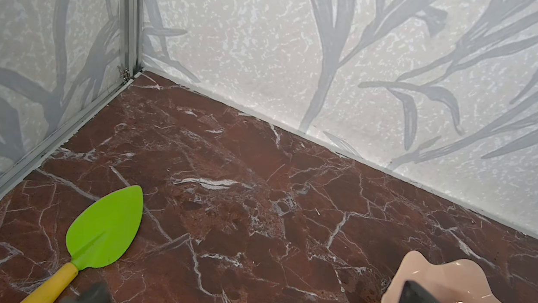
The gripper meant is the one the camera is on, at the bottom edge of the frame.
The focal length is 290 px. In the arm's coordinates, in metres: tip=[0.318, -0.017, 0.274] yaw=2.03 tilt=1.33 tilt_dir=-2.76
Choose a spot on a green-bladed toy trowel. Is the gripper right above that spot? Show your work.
Green-bladed toy trowel: pixel (105, 229)
Spot straight below the gripper: below the picture
Error right in the picture ~ -0.103 m
Error up in the picture ~ 0.159 m
Picture right, in the arm's axes = (cos(yaw), sin(yaw)) = (cos(2.03), sin(2.03)) = (-0.443, 0.896)
Picture up, in the arm's axes = (-sin(yaw), cos(yaw)) = (-0.896, -0.443)
Move = error right * picture right + error up * picture up = -0.103 * (-0.443, 0.896) + 0.159 * (-0.896, -0.443) = (-0.097, -0.163) m
Target = tip + move = (0.318, -0.017) + (-0.097, -0.163) = (0.221, -0.180) m
Length of the move = sqrt((-0.097)**2 + (-0.163)**2) = 0.190 m
Lined up (within 0.02 m)? 0.190 >= 0.02, so no
